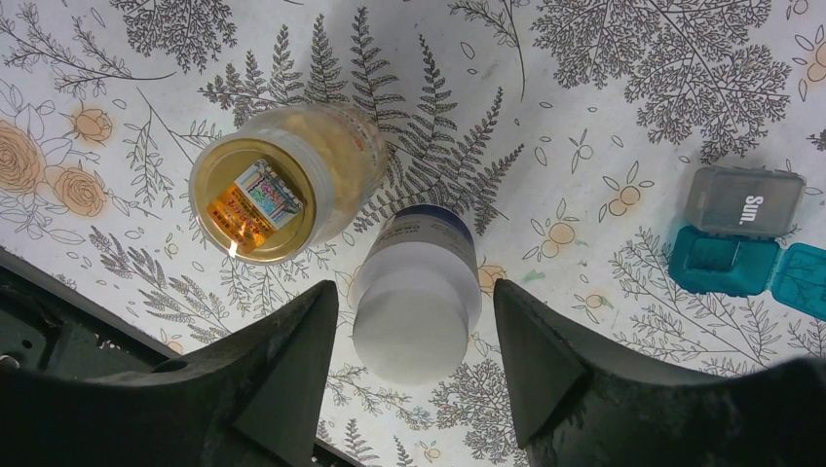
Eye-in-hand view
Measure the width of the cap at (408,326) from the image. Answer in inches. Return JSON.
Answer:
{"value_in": 1.5}
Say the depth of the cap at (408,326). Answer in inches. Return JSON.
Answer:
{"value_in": 5.4}
